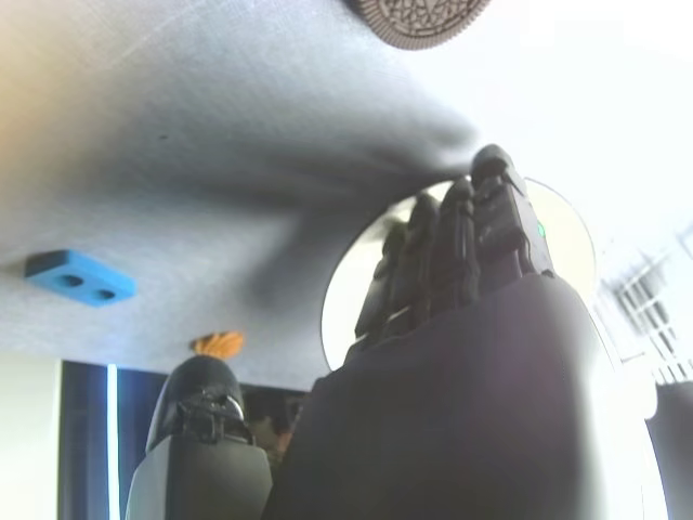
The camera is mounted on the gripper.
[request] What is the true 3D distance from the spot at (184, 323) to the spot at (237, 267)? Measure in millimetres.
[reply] 86 mm
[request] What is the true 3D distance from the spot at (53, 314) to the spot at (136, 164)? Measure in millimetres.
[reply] 138 mm
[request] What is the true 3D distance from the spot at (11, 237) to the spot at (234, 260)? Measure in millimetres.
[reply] 95 mm
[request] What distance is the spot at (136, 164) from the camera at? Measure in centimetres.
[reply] 13.0 cm
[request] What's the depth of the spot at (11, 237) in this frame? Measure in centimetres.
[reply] 14.3 cm
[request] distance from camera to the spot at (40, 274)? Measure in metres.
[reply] 0.157 m
